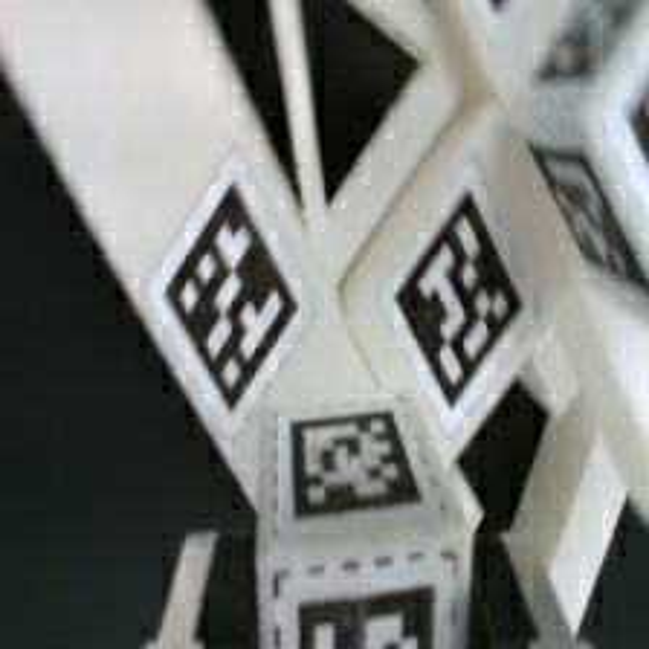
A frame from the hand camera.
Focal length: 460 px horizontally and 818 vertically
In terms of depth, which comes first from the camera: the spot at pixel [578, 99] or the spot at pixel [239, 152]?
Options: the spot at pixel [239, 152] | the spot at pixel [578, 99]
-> the spot at pixel [578, 99]
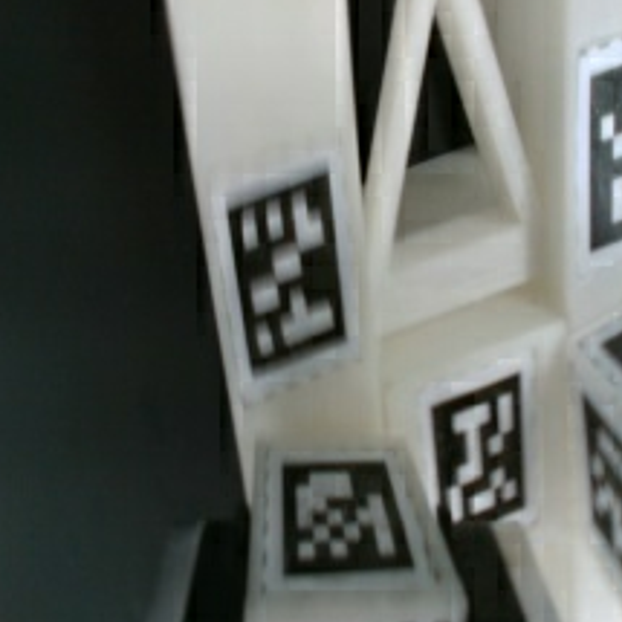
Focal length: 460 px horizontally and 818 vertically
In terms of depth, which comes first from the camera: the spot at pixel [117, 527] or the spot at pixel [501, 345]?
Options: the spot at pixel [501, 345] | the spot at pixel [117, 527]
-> the spot at pixel [501, 345]
